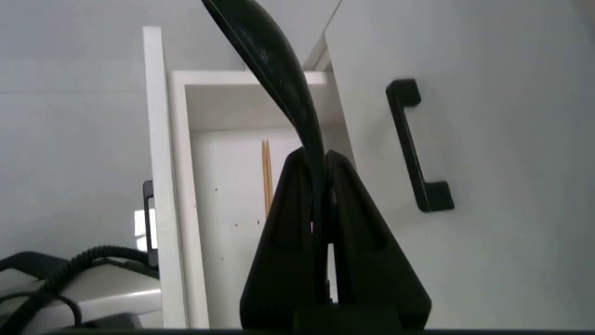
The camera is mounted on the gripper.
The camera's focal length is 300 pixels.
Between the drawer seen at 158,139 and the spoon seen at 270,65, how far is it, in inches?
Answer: Roughly 9.0 inches.
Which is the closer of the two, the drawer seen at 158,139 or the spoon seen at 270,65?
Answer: The spoon sits closer.
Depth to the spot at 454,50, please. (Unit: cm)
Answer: About 19.6 centimeters from the camera.
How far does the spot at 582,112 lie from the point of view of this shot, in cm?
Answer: About 13.4 centimeters from the camera.
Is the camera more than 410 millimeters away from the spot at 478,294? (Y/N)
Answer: N.
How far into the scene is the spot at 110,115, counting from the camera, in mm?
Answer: Somewhere near 785 millimeters.
